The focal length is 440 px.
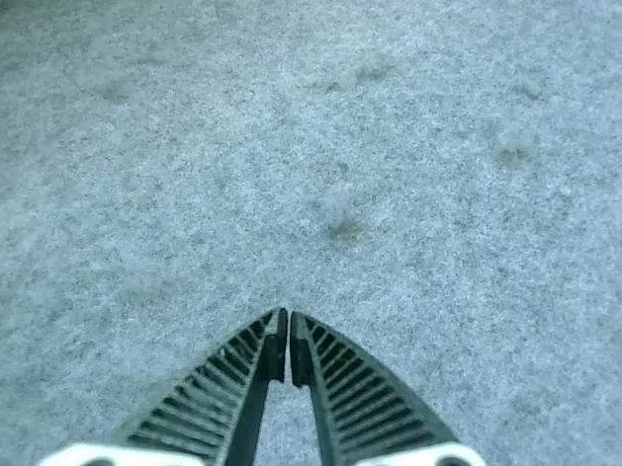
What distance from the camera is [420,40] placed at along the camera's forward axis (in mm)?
281

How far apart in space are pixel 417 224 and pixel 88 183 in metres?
0.165

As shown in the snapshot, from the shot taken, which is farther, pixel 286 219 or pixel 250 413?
pixel 286 219

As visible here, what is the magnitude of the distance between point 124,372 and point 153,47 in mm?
204

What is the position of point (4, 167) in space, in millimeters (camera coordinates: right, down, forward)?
(-159, -34, 234)

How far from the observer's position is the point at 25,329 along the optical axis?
187 millimetres

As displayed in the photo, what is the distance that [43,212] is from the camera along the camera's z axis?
21.8 centimetres

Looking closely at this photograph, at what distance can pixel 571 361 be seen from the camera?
174 millimetres

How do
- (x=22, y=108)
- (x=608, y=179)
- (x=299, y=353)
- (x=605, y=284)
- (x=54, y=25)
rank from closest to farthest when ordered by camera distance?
(x=299, y=353), (x=605, y=284), (x=608, y=179), (x=22, y=108), (x=54, y=25)

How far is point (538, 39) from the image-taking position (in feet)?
0.914

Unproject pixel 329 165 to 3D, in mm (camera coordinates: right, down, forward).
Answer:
(10, -35, 230)

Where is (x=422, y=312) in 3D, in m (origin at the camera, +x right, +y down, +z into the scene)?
(0.047, 0.034, 0.186)

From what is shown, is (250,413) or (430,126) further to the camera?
(430,126)

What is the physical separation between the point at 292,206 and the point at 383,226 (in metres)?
0.045

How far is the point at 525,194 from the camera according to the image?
21.6cm

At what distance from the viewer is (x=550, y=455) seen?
0.157 metres

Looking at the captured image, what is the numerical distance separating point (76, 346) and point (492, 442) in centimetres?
16.5

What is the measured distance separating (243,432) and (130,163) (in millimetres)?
182

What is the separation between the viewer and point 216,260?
0.202m

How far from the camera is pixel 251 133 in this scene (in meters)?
0.243

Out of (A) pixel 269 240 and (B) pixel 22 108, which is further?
(B) pixel 22 108

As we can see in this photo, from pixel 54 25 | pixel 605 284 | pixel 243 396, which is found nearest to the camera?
pixel 243 396

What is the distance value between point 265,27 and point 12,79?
15.7 cm
